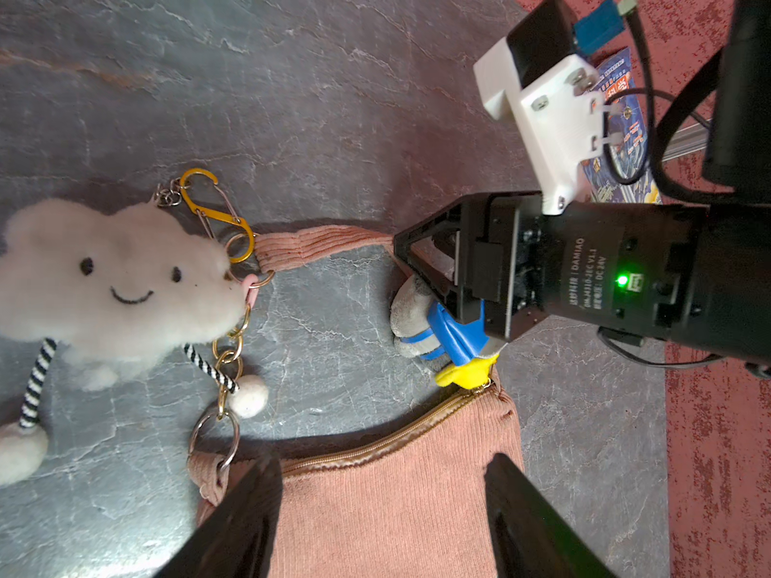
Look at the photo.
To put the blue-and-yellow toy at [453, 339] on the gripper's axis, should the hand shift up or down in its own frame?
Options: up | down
down
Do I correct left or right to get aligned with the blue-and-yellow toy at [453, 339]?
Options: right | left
right
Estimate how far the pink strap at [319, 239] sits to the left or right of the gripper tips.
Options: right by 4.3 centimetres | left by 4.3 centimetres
left by 4.3 centimetres
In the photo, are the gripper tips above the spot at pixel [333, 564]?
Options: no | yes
yes
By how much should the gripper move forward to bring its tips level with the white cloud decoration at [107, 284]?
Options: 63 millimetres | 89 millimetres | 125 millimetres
63 millimetres
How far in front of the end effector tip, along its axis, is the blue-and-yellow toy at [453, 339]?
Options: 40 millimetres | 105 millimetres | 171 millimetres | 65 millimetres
105 millimetres
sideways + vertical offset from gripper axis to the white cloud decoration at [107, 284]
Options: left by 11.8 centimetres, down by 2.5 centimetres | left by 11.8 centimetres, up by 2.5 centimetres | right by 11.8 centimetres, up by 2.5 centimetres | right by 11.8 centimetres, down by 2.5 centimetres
left by 11.8 centimetres, up by 2.5 centimetres
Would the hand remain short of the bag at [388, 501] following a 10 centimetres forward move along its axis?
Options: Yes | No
No
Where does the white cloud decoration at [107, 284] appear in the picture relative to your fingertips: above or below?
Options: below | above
above
